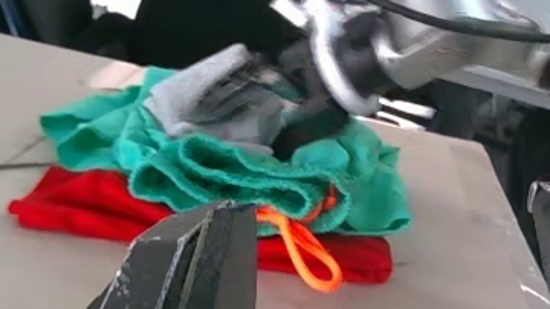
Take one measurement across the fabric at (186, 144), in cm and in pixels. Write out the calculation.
True size ~ 26.7 cm
Edge pixels: (58, 110), (406, 203)
Apparent size = sqrt((406 - 58)**2 + (203 - 110)**2) = 360 px
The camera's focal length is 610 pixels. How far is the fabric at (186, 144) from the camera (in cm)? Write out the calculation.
Depth = focal length * true size / apparent size = 610 * 26.7 / 360 = 45.2 cm
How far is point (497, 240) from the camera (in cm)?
45.3
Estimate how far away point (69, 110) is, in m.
0.45
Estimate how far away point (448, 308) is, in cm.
35.4
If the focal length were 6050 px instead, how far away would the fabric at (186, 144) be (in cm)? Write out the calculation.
Depth = focal length * true size / apparent size = 6050 * 26.7 / 360 = 448.7 cm
